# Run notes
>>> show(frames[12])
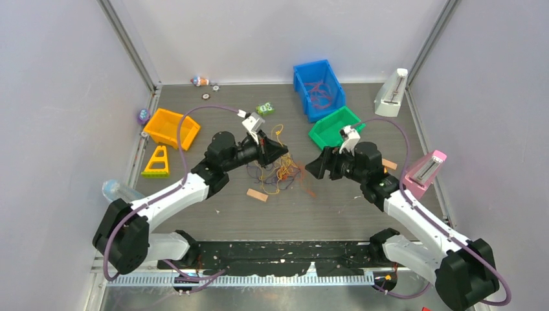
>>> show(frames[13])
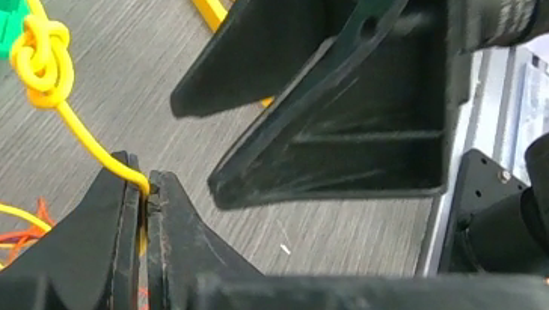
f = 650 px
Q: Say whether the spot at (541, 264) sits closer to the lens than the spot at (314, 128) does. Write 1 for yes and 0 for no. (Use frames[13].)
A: 0
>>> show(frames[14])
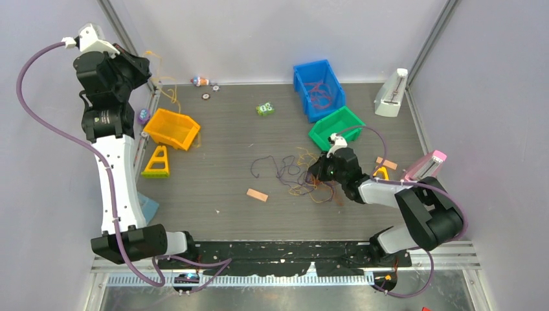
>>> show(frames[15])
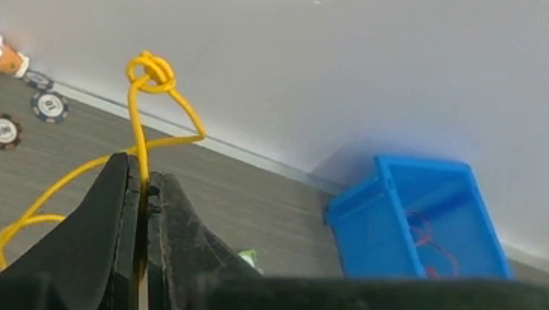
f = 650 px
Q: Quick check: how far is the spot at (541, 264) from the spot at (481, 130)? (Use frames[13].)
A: Approx. 7.1 inches
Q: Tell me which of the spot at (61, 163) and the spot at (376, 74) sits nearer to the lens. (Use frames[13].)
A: The spot at (376, 74)
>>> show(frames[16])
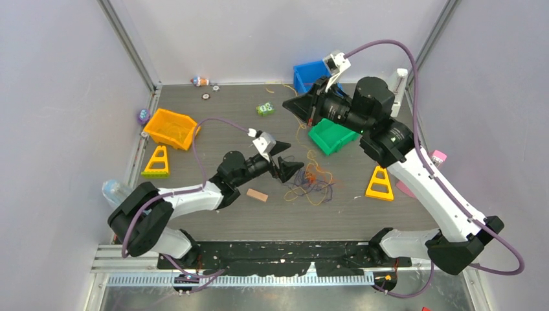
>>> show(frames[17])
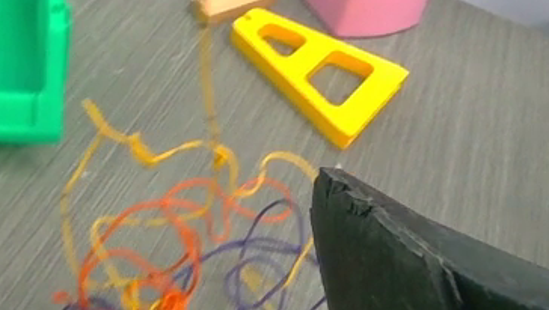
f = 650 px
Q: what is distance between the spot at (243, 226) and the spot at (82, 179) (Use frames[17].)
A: Approx. 4.0 inches
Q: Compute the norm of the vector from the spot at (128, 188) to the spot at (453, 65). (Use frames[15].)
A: Approx. 24.3 inches
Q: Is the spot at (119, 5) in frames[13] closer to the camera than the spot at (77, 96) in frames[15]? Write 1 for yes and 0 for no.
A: 1
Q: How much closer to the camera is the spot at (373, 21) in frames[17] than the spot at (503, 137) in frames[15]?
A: 9.9 inches
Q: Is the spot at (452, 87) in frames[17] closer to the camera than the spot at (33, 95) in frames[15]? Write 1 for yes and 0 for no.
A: 1
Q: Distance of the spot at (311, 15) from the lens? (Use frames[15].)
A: Approx. 24.7 inches
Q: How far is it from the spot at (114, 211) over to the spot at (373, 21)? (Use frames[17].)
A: Approx. 11.2 inches
